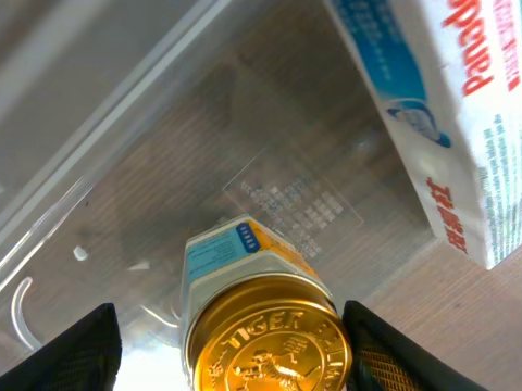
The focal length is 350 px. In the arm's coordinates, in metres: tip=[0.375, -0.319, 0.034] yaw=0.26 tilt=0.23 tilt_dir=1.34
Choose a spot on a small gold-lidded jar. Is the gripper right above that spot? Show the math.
Small gold-lidded jar: pixel (264, 337)
Spot straight below the gripper: (229, 321)
Gap right in the image ≈ 0.007 m
Gap up in the image ≈ 0.005 m, ignoring height (the point only appears below the landing spot because of the viewpoint)
Image right, in the arm's axes = (cos(yaw), sin(yaw)) = (cos(0.26), sin(0.26)) = (0.966, 0.257)
Image up, in the arm's axes = (-sin(yaw), cos(yaw)) = (-0.257, 0.966)
Move = gap right × image right + gap up × image up = 0.007 × (0.966, 0.257) + 0.005 × (-0.257, 0.966) = (0.005, 0.007) m
Goal = tip + move = (0.375, -0.319) + (0.005, 0.007) = (0.380, -0.312) m
Length of the move = √(0.005² + 0.007²) = 0.009 m
Lined up (within 0.02 m)? 0.009 < 0.02, so yes
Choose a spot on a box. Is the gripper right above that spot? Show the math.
Box: pixel (471, 121)
Spot straight below the gripper: (229, 321)
Gap right in the image ≈ 0.046 m
Gap up in the image ≈ 0.054 m
Image right, in the arm's axes = (cos(yaw), sin(yaw)) = (cos(0.26), sin(0.26)) = (0.966, 0.257)
Image up, in the arm's axes = (-sin(yaw), cos(yaw)) = (-0.257, 0.966)
Move = gap right × image right + gap up × image up = 0.046 × (0.966, 0.257) + 0.054 × (-0.257, 0.966) = (0.031, 0.064) m
Goal = tip + move = (0.375, -0.319) + (0.031, 0.064) = (0.406, -0.255) m
Length of the move = √(0.031² + 0.064²) = 0.071 m
Lined up (within 0.02 m)? 0.071 ≥ 0.02, so no
